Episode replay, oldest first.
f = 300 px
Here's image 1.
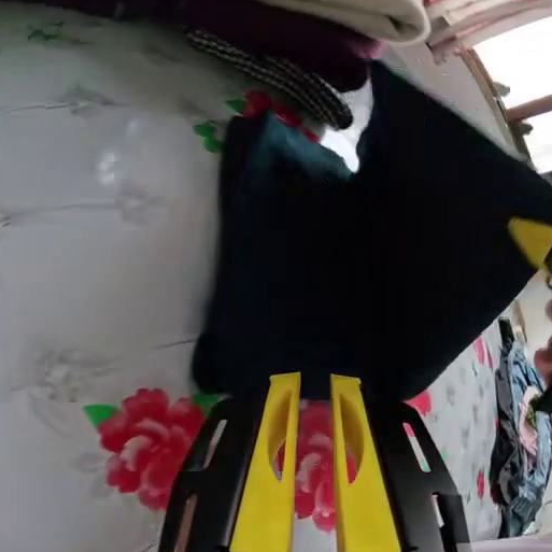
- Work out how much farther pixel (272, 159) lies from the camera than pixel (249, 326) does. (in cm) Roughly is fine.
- It's 10 centimeters farther away.
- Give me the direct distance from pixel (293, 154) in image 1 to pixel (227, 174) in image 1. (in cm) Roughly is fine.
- Somewhere around 10 centimeters.
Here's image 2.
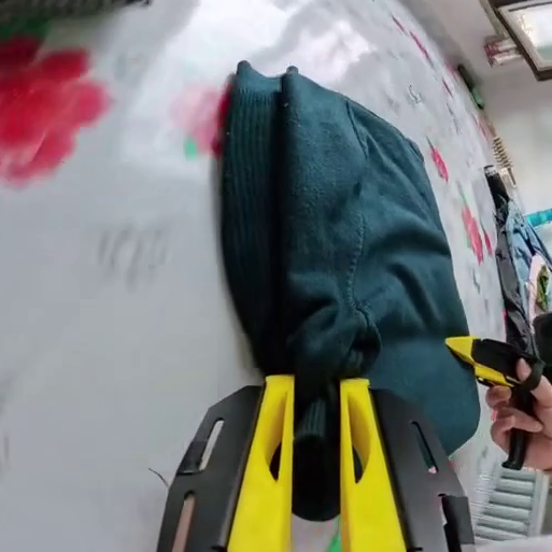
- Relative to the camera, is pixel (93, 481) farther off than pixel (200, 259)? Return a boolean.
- False
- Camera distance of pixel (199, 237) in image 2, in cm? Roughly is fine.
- That's 15 centimeters.
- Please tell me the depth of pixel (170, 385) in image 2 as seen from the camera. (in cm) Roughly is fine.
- Pixel (170, 385) in image 2 sits about 12 centimeters away.
